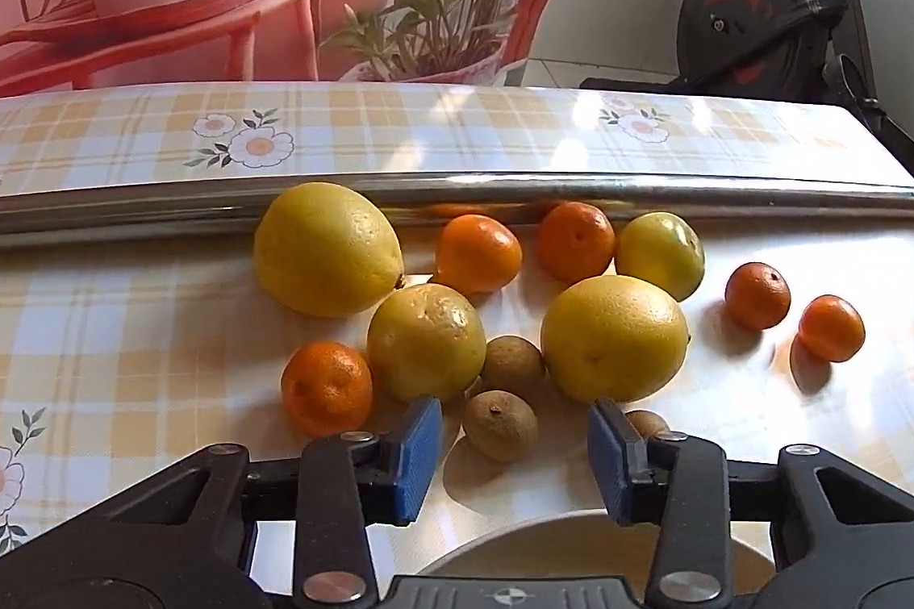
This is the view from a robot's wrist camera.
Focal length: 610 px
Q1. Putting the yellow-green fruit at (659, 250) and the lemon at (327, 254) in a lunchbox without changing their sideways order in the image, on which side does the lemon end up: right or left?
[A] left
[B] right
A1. [A] left

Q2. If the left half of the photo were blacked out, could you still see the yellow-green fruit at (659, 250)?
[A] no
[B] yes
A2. [B] yes

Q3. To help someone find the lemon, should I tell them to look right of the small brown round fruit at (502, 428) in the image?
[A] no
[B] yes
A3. [A] no

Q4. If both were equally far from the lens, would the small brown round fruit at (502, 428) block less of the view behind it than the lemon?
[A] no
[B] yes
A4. [B] yes

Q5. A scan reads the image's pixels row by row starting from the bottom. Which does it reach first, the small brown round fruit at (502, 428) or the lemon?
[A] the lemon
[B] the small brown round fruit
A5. [B] the small brown round fruit

